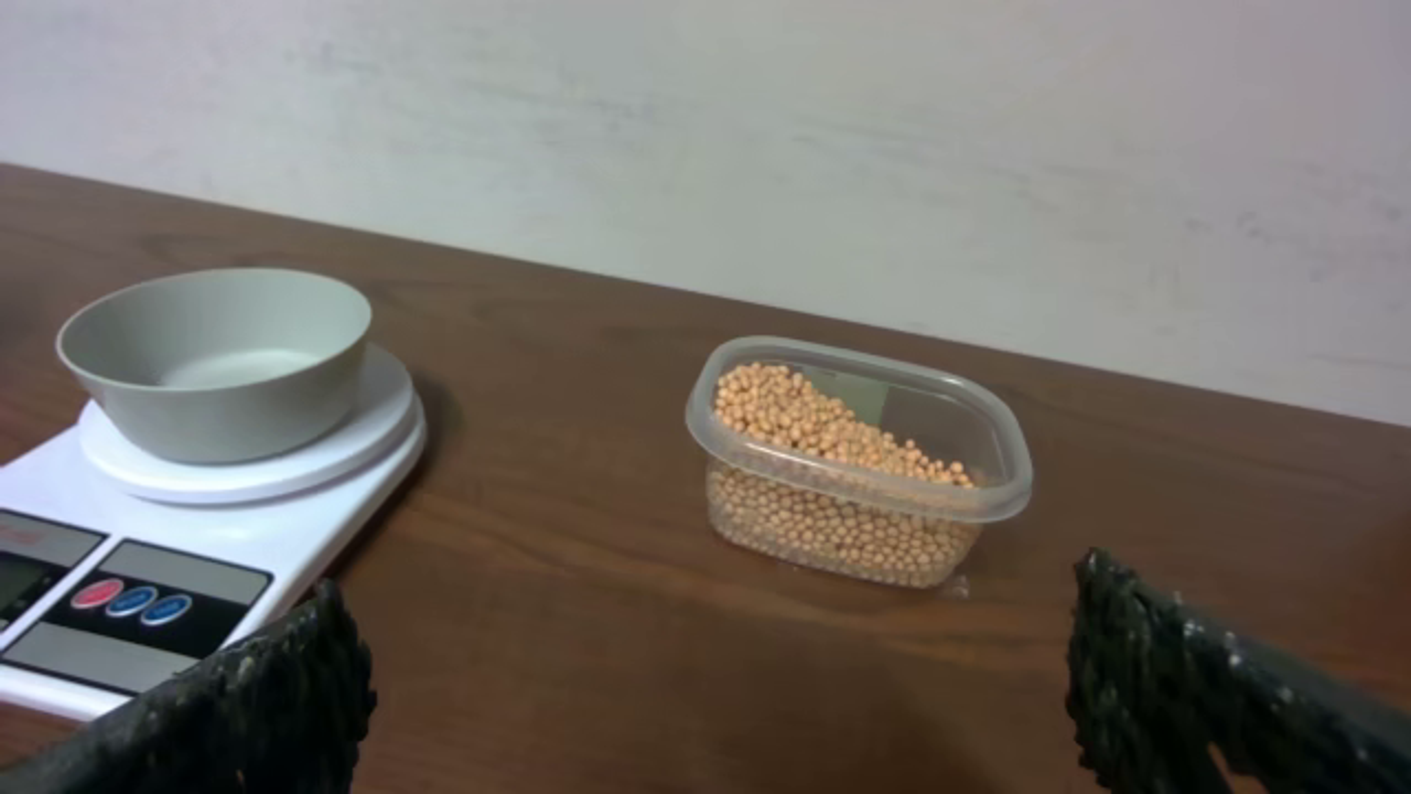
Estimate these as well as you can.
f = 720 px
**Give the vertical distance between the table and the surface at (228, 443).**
Its height is 5.5 centimeters.

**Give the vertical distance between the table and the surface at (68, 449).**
Its height is 2.4 centimeters.

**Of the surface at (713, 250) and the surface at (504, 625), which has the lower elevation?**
It's the surface at (504, 625).

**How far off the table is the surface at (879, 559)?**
It's 2.5 centimeters up.

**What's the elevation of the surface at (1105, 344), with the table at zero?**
Its height is 2.0 centimeters.

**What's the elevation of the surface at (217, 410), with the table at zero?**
Its height is 7.3 centimeters.

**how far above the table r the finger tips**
The drop is 16.8 centimeters.

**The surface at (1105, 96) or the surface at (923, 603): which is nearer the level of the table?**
It's the surface at (923, 603).

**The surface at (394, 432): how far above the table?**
It's 3.3 centimeters up.

